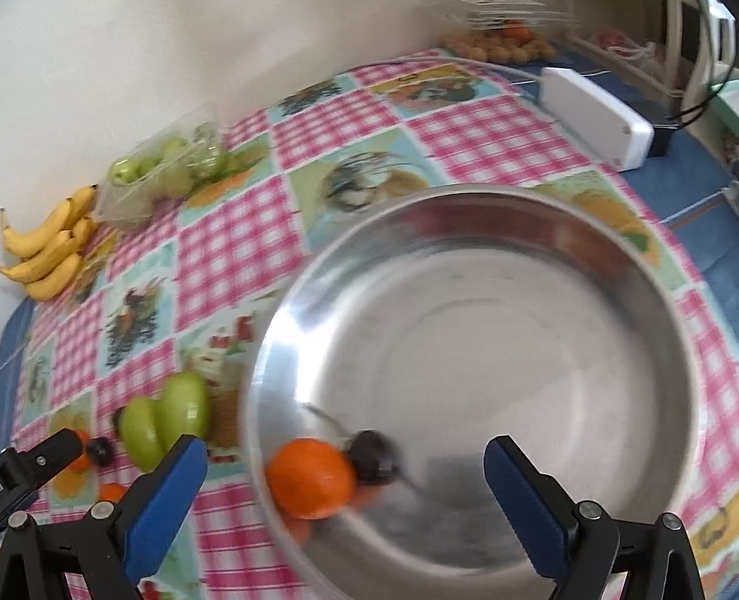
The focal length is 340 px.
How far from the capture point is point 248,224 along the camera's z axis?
279mm

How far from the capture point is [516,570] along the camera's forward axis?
0.11 m

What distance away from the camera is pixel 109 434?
0.703 ft

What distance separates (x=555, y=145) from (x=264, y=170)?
0.27m

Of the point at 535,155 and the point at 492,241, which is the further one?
the point at 535,155

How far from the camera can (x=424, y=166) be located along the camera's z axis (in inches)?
10.19

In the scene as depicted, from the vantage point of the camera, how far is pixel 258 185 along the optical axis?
305mm

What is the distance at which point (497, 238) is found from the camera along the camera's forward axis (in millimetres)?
198

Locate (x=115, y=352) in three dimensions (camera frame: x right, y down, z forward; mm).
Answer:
(-246, 43, 259)

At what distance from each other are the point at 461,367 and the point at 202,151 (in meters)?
0.33

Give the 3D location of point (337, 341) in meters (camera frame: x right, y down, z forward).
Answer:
(-0.018, 0.024, 0.198)

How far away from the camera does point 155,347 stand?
243mm

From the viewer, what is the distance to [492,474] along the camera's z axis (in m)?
0.10

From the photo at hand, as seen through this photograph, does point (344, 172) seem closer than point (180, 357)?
No

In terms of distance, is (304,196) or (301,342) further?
(304,196)

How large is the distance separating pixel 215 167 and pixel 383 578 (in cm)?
39.4

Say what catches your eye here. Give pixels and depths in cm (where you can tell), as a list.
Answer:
- dark plum (373, 455): 14.4 cm
- white box (600, 118)
- steel bowl (511, 195): 18.2 cm

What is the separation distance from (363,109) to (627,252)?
0.29 metres
